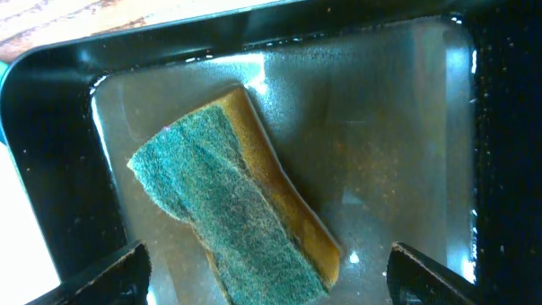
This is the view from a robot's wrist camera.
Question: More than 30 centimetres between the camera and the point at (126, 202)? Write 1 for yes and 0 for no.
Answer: 0

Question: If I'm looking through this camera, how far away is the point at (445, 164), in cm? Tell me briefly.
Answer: Looks like 12.9 centimetres.

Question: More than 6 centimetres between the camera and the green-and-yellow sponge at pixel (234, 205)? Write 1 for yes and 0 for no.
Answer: 1

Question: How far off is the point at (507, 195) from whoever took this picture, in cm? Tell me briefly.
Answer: About 11.3 centimetres.

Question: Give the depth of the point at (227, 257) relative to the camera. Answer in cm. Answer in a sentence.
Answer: The depth is 12.2 centimetres.

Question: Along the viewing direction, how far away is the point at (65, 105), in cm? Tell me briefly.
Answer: Looks like 12.2 centimetres.

